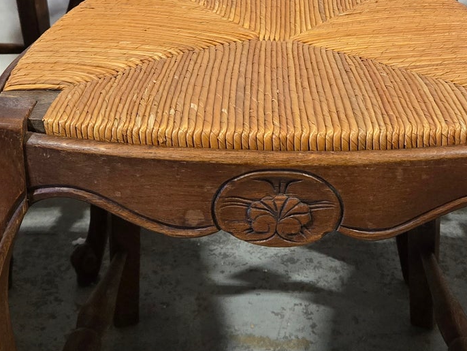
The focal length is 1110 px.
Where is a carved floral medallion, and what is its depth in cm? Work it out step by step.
Pixel: (278, 208)
Endpoints: (214, 207), (340, 210)
Span in the image = sqrt((340 - 214)**2 + (210 - 207)**2) = 126 px
Actual span ~ 10.0 cm
Depth = focal length * actual span / span in the image = 1110 * 10.0 / 126 = 88.1 cm
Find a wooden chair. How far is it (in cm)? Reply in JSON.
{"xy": [274, 41], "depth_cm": 104.9}
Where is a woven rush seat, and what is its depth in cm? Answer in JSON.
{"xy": [274, 65], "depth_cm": 97.5}
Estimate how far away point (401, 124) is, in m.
0.869
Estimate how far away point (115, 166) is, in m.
0.872
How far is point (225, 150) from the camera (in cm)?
86.4
